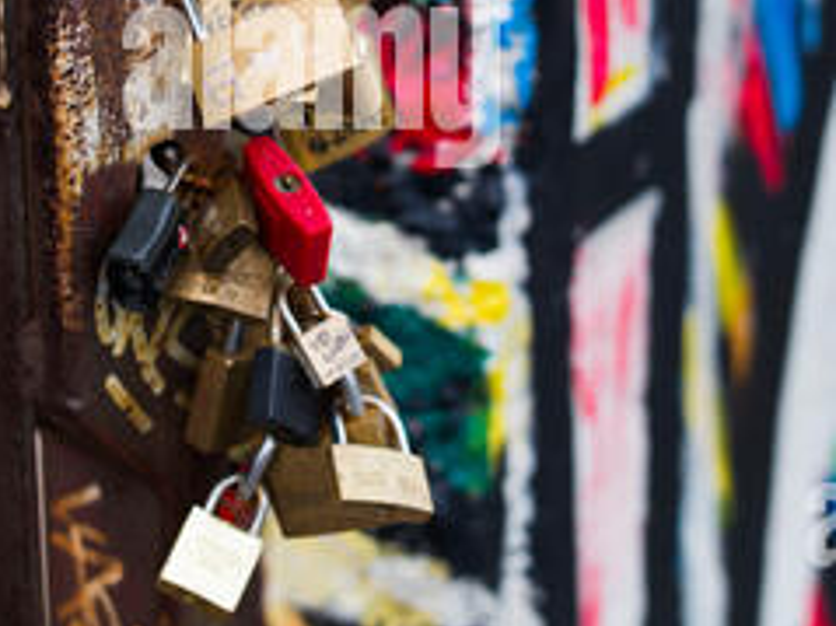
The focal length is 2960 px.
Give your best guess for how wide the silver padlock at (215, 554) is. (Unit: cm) 1.9
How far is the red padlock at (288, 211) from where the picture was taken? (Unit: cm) 68.8
